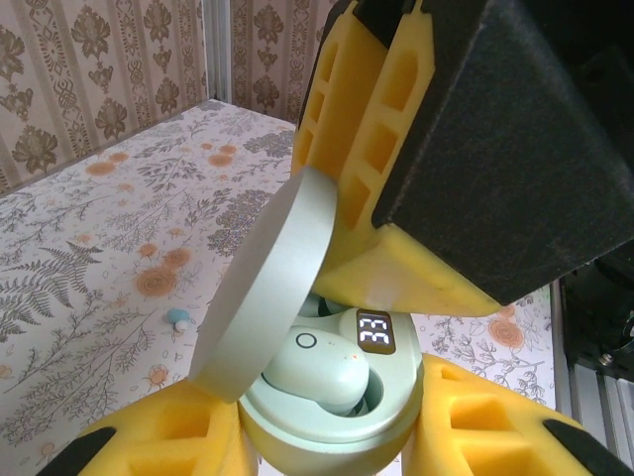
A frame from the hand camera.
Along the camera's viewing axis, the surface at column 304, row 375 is 7.0 cm out.
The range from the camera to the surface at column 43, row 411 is 31.3 cm.
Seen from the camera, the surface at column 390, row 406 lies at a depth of 7.0 cm.
